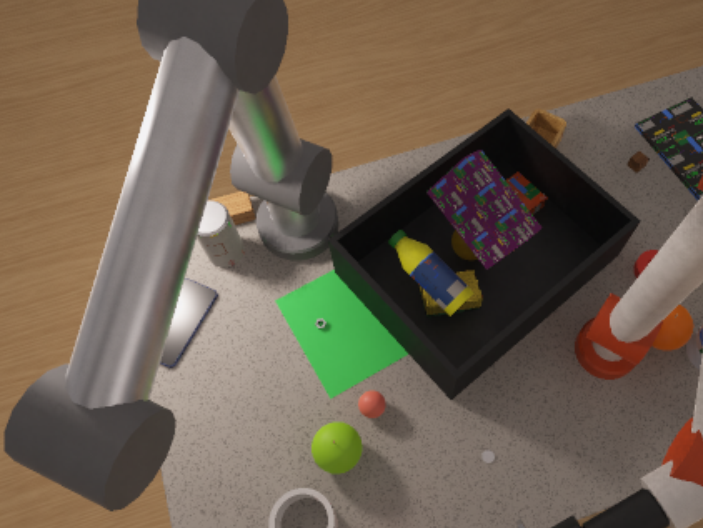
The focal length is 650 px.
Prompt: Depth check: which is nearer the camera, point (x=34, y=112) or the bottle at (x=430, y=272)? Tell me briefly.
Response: The bottle at (x=430, y=272), by the look of it.

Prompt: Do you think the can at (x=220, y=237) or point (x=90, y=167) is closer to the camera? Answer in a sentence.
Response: The can at (x=220, y=237) is the nearer one.

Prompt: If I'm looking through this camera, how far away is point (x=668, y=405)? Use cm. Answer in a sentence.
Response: It's about 100 centimeters away.

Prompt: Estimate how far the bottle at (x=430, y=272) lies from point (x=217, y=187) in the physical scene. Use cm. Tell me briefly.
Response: ~118 centimeters

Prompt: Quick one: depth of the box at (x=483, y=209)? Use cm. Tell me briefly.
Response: Depth: 100 centimeters.

